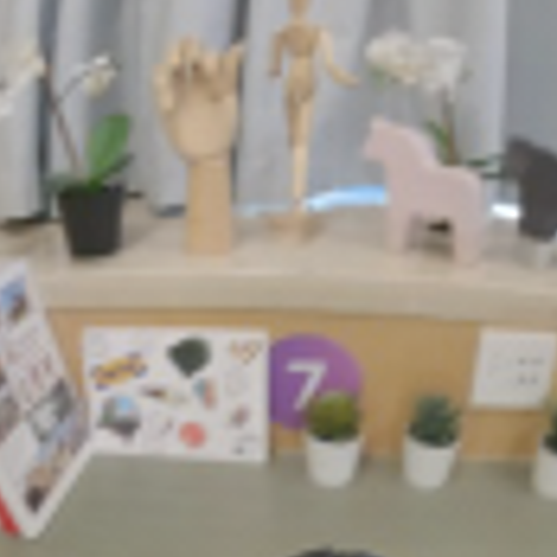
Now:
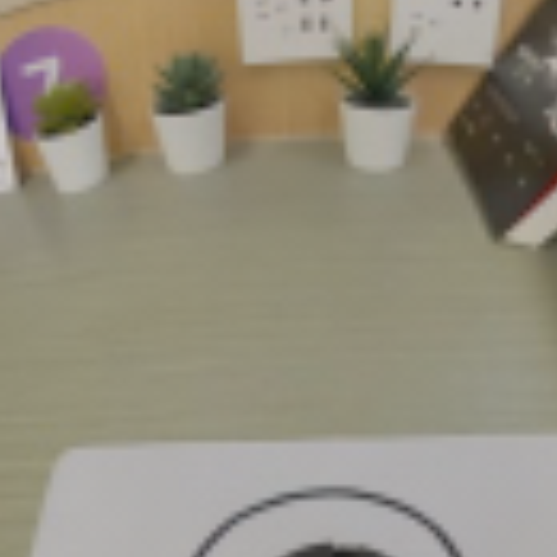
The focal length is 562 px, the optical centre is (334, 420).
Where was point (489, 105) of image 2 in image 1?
out of view
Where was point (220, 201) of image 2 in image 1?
[457, 517]
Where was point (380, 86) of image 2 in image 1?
out of view
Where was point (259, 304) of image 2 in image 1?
out of view
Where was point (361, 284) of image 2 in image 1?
out of view
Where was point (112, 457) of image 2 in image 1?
out of view
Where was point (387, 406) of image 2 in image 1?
out of view
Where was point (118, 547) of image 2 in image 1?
out of view
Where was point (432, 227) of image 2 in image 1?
out of view
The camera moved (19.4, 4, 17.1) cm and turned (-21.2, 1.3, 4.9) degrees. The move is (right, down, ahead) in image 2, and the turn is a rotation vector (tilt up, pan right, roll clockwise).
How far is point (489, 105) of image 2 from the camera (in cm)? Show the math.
In image 1: out of view, so can't triangulate
Estimated depth ≈ 38.0 cm
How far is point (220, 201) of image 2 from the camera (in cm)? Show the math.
In image 1: (457, 517)
Lens distortion: too large to triangulate
Estimated depth ≈ 38.0 cm
